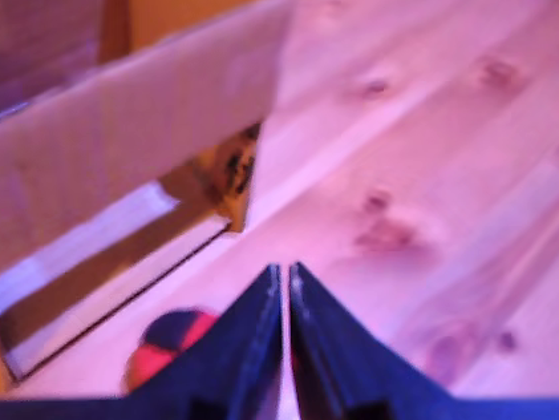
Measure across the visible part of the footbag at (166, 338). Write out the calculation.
Actual size ≈ 4.6 cm
Endpoints: (125, 371), (202, 310)
Apparent size = √((202 - 125)² + (371 - 310)²) = 98 px
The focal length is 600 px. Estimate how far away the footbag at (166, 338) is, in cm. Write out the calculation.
Distance from the camera = focal length × actual size / apparent size = 600 × 4.6 / 98 = 28.2 cm
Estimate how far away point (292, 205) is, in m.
0.380
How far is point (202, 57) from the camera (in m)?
0.226
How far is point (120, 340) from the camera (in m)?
0.314
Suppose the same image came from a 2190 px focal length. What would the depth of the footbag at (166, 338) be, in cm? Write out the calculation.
Distance from the camera = focal length × actual size / apparent size = 2190 × 4.6 / 98 = 102.8 cm
